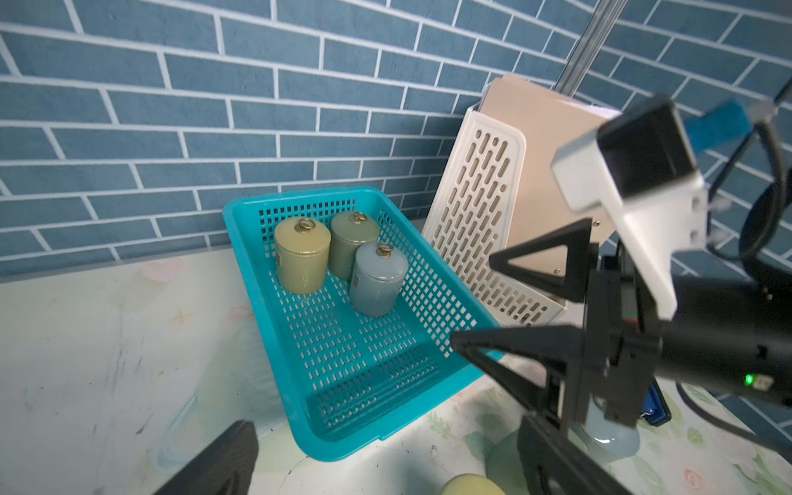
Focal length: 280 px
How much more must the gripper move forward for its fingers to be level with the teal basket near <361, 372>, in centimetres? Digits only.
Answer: 21.3
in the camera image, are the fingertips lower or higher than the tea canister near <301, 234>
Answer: lower
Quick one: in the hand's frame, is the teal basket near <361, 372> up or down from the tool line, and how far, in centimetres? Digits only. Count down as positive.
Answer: 20.6
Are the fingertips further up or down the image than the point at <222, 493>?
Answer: up
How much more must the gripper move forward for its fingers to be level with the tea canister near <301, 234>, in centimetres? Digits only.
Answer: 30.8
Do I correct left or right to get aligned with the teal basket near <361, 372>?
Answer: left
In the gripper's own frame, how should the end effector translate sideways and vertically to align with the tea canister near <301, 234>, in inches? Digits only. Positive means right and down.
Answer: (-4.9, 2.2)
